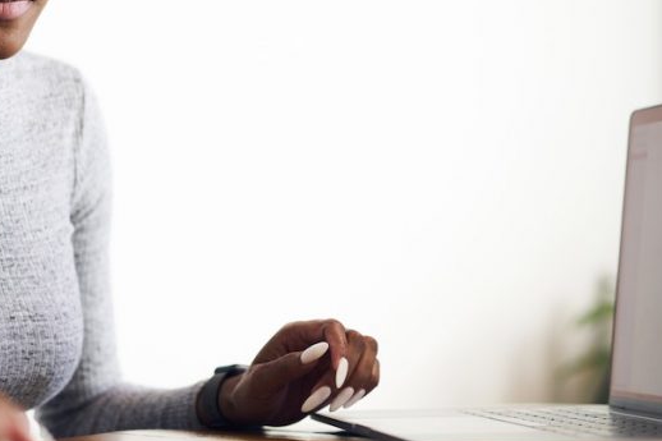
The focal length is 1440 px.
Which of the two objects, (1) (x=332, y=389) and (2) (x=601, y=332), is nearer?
(1) (x=332, y=389)

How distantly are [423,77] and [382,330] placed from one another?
0.59 m

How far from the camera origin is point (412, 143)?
3.30m

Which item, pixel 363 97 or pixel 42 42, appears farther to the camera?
pixel 363 97

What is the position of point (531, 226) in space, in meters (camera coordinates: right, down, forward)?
(0.50, 0.02, 3.58)

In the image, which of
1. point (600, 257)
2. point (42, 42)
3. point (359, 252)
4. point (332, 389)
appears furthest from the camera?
point (600, 257)

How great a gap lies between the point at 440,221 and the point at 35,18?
1990 millimetres

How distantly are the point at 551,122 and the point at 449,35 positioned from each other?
41 centimetres

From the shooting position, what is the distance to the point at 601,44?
370 cm

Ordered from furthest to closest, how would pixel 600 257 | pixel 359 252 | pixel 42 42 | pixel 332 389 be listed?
pixel 600 257
pixel 359 252
pixel 42 42
pixel 332 389

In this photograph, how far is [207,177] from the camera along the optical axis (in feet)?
9.58

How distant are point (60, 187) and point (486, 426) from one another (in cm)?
61

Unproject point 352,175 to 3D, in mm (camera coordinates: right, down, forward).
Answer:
(46, -99, 3173)

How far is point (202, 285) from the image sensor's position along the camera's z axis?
291cm

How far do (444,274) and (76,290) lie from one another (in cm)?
184

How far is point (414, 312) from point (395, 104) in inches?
18.8

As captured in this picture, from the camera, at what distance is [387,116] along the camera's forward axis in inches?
128

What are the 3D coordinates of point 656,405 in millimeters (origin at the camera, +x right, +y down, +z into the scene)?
(313, 178, 1395)

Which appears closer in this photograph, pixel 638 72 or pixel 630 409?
pixel 630 409

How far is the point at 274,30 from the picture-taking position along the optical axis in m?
3.04

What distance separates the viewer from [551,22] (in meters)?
3.60

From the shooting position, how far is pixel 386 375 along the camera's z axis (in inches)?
127

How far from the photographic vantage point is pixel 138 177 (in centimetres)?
280
